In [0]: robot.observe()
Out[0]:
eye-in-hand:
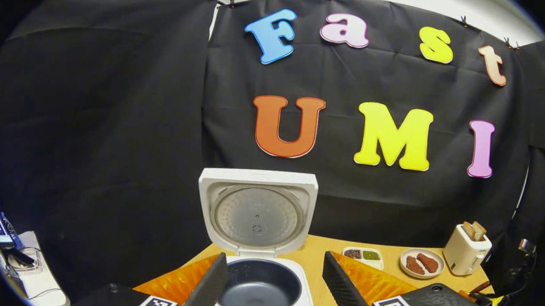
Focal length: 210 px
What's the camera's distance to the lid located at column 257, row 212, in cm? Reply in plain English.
That's 43.0 centimetres.
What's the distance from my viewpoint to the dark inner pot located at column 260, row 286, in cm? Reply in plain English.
Depth: 43.8 centimetres.
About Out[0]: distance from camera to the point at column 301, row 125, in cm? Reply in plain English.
Depth: 91.6 centimetres.
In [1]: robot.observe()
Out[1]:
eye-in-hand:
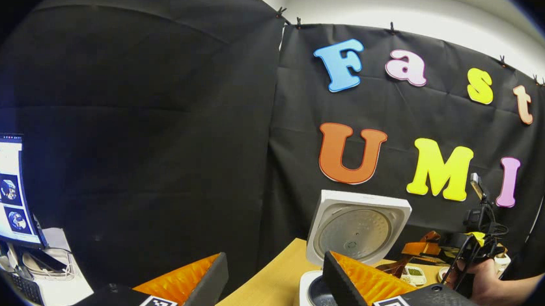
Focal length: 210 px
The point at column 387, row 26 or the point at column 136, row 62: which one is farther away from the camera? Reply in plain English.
The point at column 387, row 26 is further.
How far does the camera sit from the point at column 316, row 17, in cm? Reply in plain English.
The depth is 107.4 centimetres.
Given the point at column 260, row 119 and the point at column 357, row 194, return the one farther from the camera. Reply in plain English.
The point at column 260, row 119 is deeper.
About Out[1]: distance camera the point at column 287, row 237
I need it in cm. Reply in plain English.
It's roughly 104.6 centimetres from the lens.
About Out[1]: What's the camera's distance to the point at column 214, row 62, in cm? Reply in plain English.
Estimated at 76.7 centimetres.
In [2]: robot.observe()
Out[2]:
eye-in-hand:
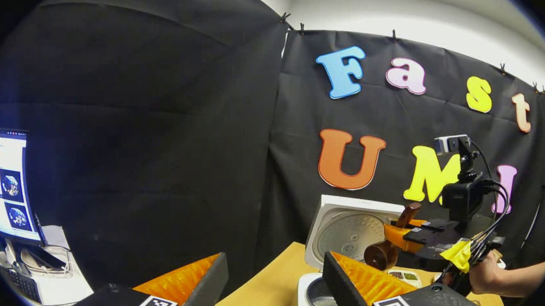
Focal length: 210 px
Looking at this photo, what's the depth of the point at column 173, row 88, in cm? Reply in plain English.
65.5 centimetres from the camera.
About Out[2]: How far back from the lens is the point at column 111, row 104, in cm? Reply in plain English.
The camera is 48.6 centimetres from the point at column 111, row 104.
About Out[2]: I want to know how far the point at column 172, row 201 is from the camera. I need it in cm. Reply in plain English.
The point at column 172, row 201 sits about 70.5 centimetres away.
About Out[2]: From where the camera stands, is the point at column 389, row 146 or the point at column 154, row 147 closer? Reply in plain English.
The point at column 154, row 147 is closer to the camera.
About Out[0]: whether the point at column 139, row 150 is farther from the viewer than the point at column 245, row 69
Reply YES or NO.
NO.
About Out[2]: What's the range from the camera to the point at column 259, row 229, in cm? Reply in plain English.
Approximately 107.4 centimetres.
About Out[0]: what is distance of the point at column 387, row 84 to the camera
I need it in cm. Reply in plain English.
77.2 centimetres.
